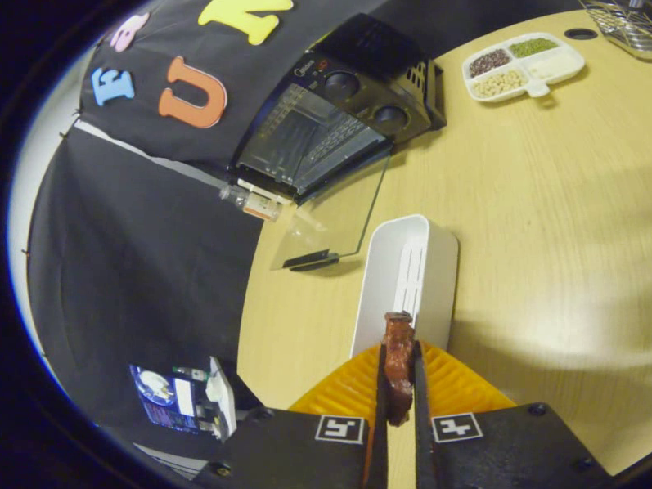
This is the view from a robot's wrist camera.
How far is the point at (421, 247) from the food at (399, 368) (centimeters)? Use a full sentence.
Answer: As the crow flies, the point at (421, 247) to the food at (399, 368) is 15.7 centimeters.
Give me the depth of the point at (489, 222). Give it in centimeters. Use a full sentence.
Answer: The camera sees the point at (489, 222) at a depth of 18.9 centimeters.
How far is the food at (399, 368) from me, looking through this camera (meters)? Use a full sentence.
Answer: Looking through the camera, the food at (399, 368) is about 0.104 meters away.
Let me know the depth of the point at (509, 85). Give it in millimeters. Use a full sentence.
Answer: The estimated depth of the point at (509, 85) from the camera is 193 millimeters.
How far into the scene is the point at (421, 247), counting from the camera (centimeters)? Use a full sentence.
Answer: The point at (421, 247) appears at a camera distance of 23.5 centimeters.
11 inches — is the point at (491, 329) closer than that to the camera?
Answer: yes
